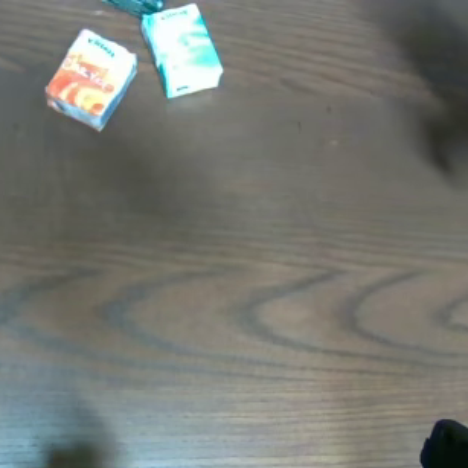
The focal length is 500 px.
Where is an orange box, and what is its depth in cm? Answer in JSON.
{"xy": [95, 73], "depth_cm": 41.8}
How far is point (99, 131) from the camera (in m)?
0.437
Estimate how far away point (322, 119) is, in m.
0.482
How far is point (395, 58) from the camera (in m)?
0.515
